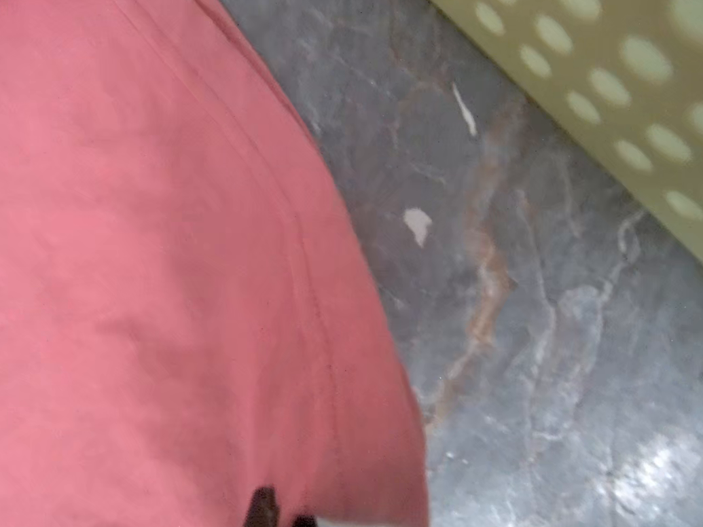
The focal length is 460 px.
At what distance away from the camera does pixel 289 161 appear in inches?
5.78

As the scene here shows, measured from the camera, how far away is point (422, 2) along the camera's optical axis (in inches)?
5.53

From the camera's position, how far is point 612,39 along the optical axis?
0.084 meters

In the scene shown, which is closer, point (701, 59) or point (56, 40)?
point (701, 59)

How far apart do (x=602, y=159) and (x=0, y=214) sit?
8.01 inches

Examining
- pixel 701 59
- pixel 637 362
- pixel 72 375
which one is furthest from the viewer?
pixel 72 375

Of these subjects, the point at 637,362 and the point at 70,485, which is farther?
the point at 70,485

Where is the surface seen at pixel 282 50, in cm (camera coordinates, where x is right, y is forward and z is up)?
(-2.3, 14.6, 6.5)

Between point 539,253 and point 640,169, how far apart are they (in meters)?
0.032

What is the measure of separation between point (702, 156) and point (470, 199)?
5.6 centimetres

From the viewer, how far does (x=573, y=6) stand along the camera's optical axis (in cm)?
8.5

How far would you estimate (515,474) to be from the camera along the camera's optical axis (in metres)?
0.142

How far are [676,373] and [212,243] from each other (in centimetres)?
13.8

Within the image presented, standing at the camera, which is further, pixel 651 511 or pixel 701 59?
pixel 651 511

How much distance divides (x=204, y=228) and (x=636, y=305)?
0.425 feet

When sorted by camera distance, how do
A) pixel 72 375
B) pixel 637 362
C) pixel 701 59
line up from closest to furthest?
pixel 701 59 < pixel 637 362 < pixel 72 375

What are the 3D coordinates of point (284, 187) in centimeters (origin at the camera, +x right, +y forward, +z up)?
(-2.3, 14.7, 2.3)

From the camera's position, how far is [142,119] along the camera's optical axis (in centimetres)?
15.2

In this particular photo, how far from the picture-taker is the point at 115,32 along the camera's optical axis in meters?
0.152

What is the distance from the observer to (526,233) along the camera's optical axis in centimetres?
13.9

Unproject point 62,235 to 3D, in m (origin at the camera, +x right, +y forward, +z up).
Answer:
(-0.109, 0.157, 0.010)

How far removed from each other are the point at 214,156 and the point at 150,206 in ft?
0.094

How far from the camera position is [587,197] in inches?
5.40
